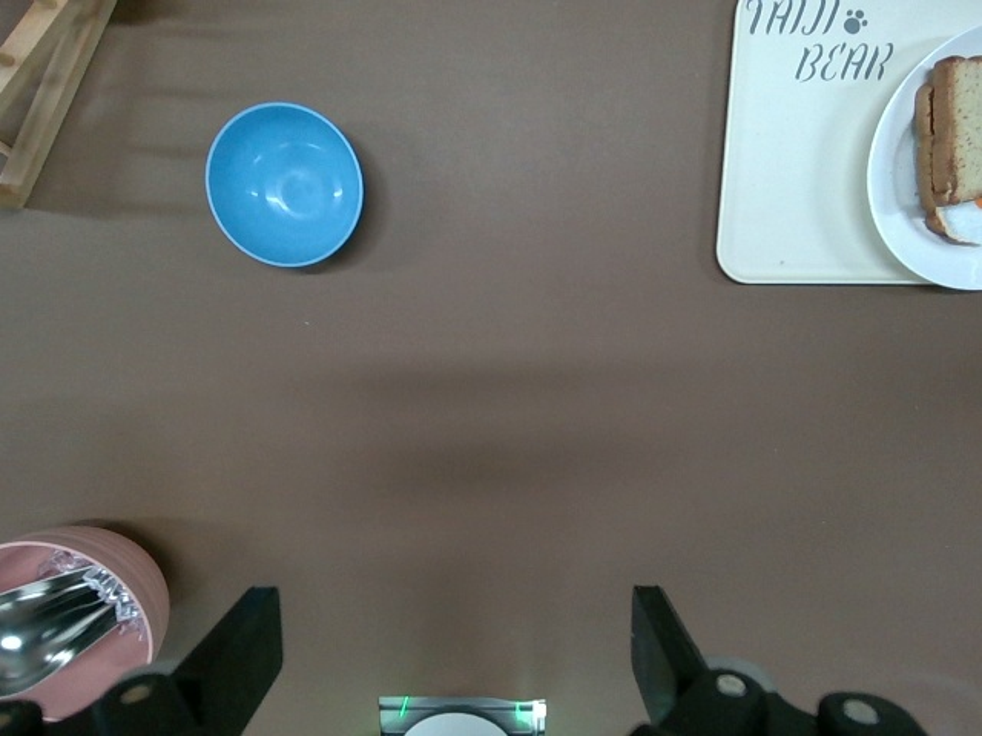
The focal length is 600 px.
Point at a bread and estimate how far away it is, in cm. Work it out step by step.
Location: (955, 132)
Edge pixels: (948, 57), (948, 236)
Size in the image = 236 - 57 = 179 px
Real size ≈ 15.4 cm
Distance = focal length · real size / size in the image = 600 · 15.4 / 179 = 51.6 cm
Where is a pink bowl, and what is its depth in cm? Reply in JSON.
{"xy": [77, 615], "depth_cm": 60.5}
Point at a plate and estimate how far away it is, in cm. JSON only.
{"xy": [904, 201], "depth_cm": 54.8}
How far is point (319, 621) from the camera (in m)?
0.662
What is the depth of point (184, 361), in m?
0.595
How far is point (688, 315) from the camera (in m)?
0.576
